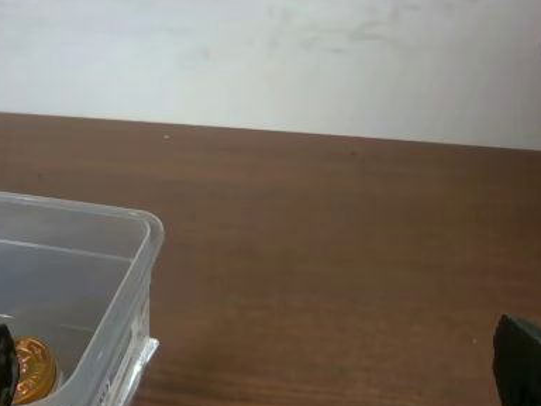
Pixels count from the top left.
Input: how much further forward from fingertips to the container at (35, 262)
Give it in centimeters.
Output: Still 16.5 centimeters.
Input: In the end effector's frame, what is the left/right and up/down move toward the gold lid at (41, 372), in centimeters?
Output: Move the gripper 10.0 centimeters to the left and 11.4 centimeters down.
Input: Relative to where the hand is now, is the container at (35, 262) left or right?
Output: Left for the container at (35, 262).
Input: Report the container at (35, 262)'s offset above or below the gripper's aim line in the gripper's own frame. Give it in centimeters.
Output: It's 9.3 centimeters down.
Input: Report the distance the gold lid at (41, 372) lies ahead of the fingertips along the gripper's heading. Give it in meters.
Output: Close to 0.098 meters.
